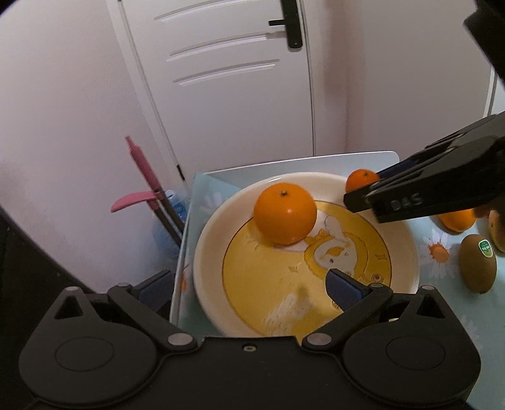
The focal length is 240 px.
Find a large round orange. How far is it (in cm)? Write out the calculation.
Location: (284, 208)
Endpoints: (271, 185), (299, 240)
Size in the image = √((299 - 271)² + (240 - 185)²) = 62 px
Physical size ≈ 5.9 cm
Distance = focal length × physical size / size in the image = 240 × 5.9 / 62 = 22.8 cm
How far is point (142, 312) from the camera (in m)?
0.073
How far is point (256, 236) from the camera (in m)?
0.247
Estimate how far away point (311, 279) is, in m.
0.205
